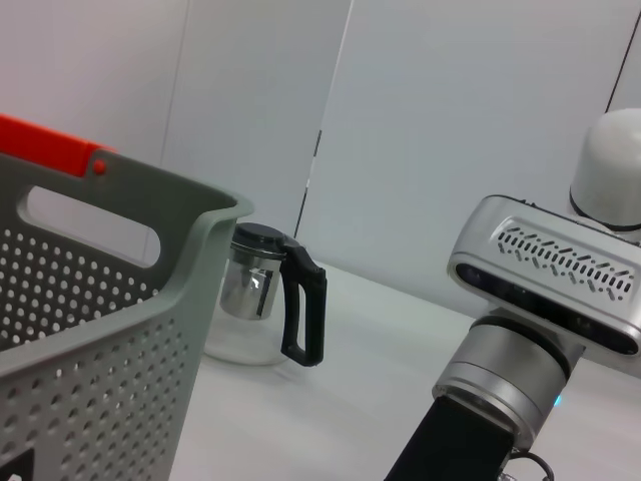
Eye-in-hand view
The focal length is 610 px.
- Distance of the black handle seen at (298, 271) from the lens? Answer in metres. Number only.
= 0.542
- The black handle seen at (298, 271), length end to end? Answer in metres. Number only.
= 0.108
